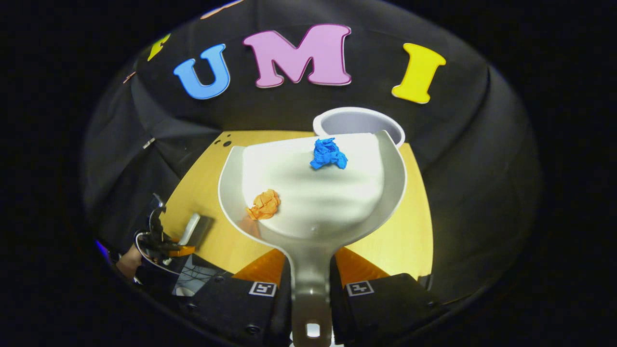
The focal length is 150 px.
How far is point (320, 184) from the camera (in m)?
0.173
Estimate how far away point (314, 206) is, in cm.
16.4
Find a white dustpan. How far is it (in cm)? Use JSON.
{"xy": [314, 203], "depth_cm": 16.6}
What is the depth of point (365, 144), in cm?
17.7
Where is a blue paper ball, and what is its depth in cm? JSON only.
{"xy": [328, 153], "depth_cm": 17.2}
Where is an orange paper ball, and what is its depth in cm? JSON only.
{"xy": [264, 205], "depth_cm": 16.7}
